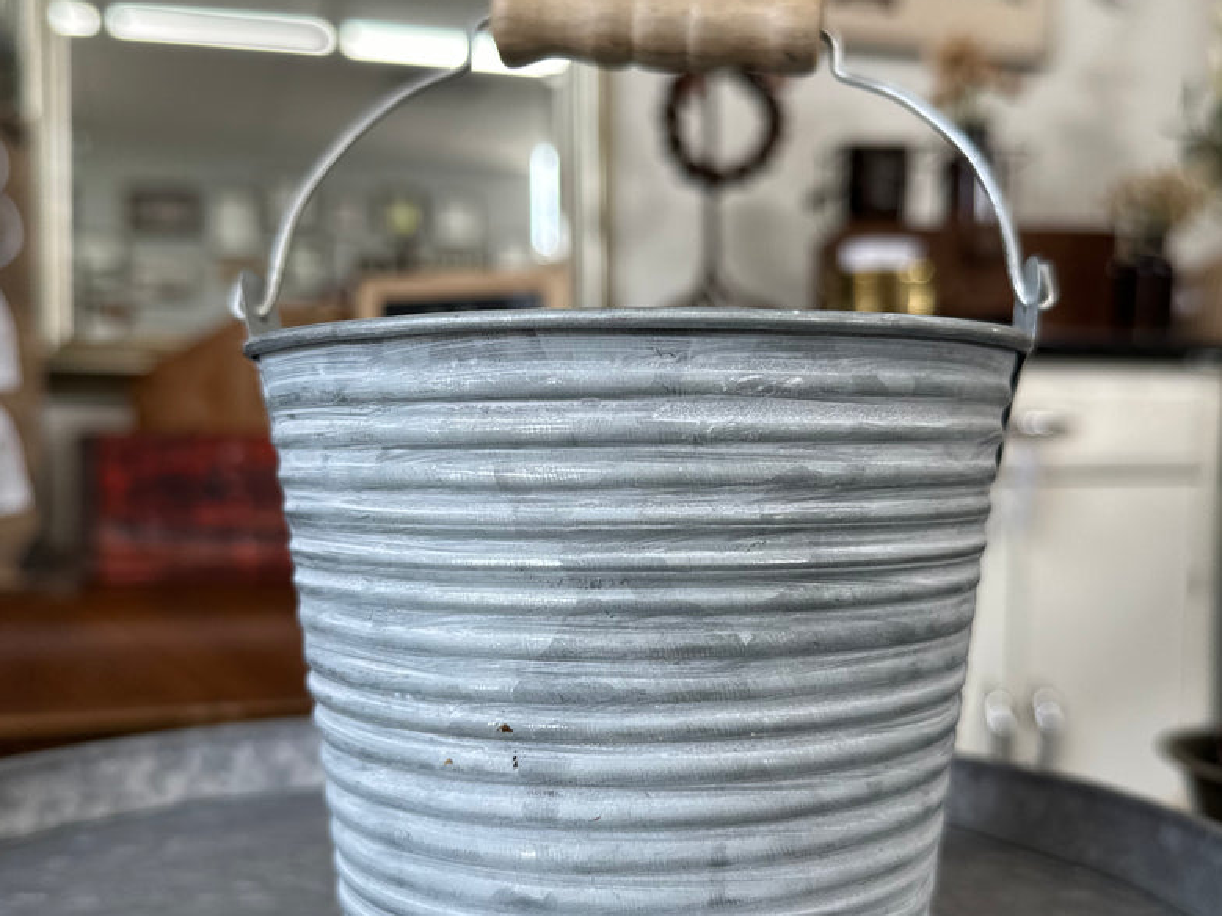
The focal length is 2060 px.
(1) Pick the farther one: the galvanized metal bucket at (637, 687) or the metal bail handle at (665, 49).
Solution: The metal bail handle
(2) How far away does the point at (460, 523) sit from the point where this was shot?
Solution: About 397 mm
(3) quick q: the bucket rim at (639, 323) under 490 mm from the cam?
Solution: Yes
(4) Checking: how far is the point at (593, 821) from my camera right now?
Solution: About 403 mm
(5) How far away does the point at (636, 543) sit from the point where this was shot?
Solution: About 390 mm
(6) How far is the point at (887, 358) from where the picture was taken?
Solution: About 395 mm
